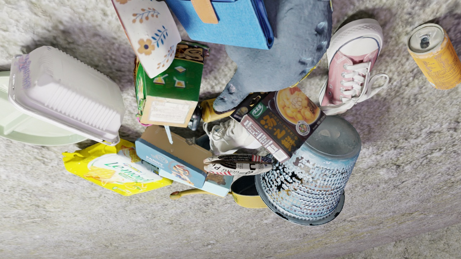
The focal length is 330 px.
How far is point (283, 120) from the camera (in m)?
0.556
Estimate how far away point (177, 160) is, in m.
0.693
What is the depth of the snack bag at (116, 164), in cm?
81.4
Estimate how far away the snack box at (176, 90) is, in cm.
54.1
